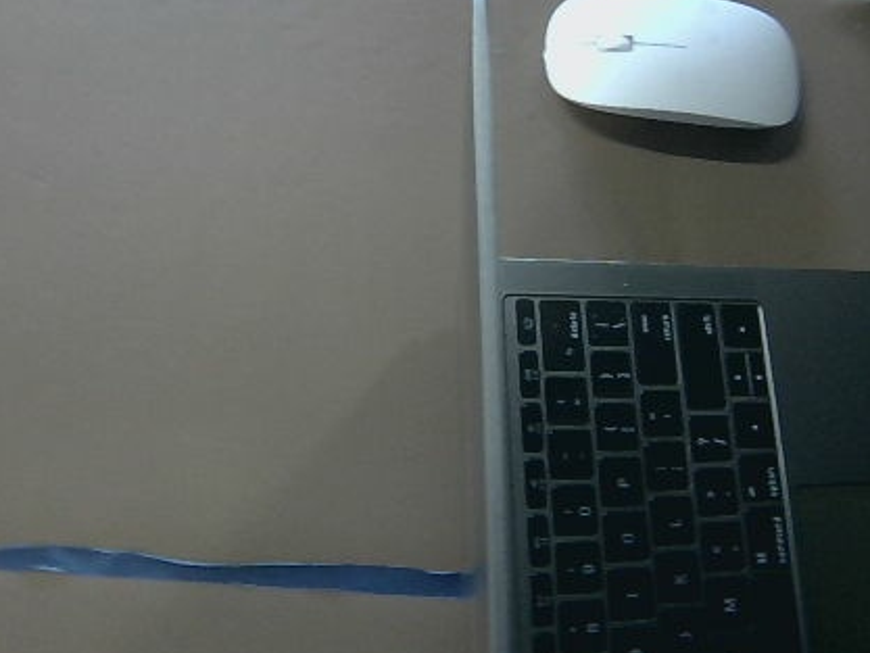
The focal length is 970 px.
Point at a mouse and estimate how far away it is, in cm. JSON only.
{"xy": [654, 55], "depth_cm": 40.6}
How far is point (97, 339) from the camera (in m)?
0.371
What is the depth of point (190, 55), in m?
0.410
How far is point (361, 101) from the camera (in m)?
0.413
